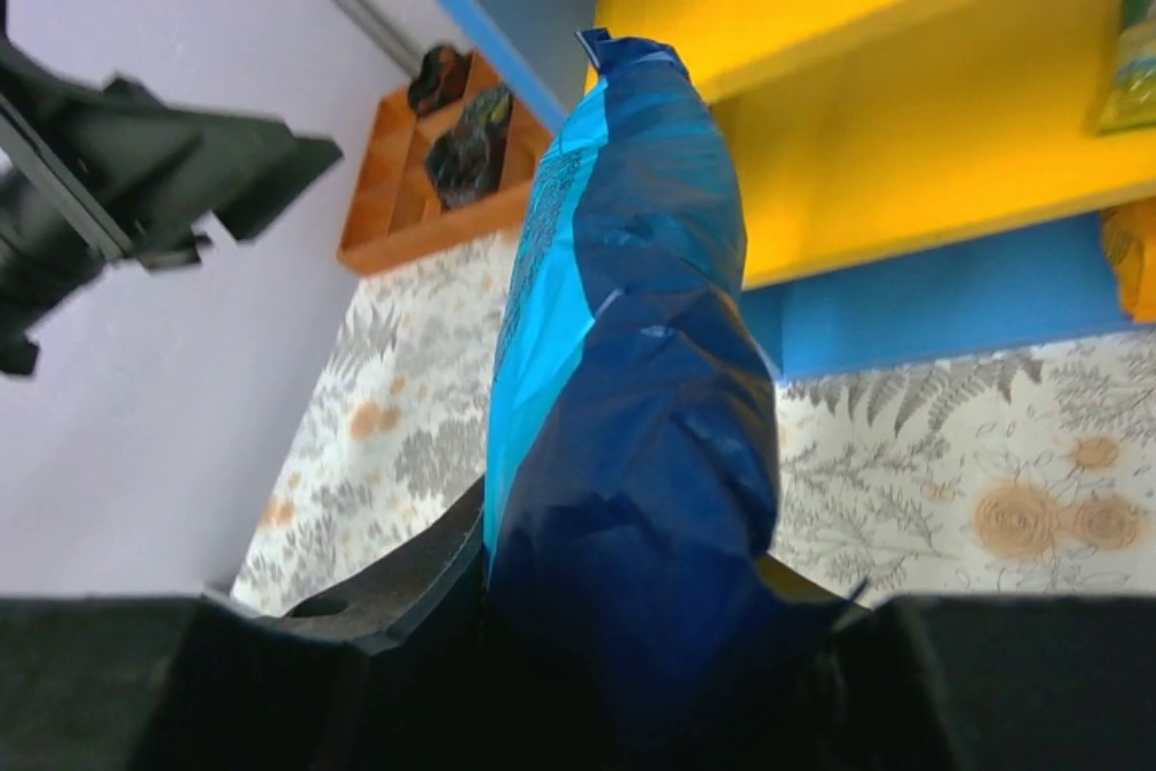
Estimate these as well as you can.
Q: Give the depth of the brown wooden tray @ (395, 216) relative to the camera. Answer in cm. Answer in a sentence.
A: The brown wooden tray @ (395, 216) sits 81.7 centimetres from the camera.
